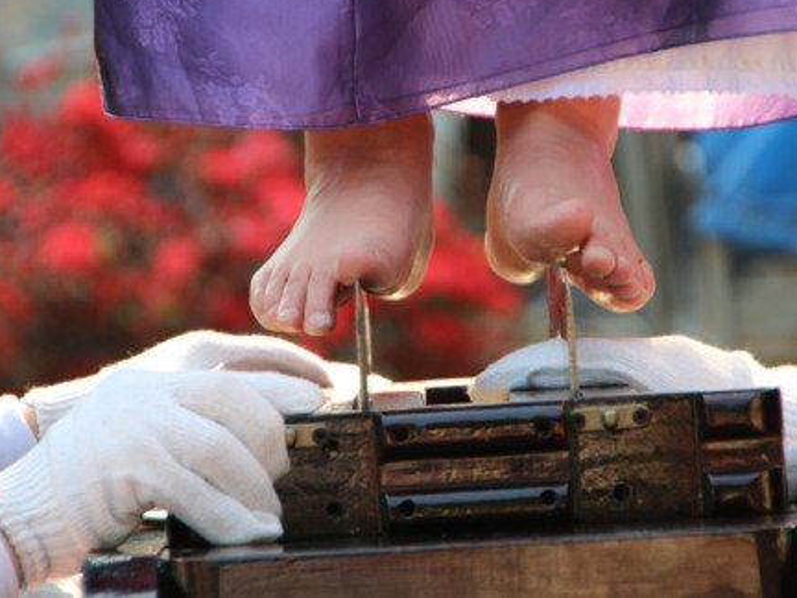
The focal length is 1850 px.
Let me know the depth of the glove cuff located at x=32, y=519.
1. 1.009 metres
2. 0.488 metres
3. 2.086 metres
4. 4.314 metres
1
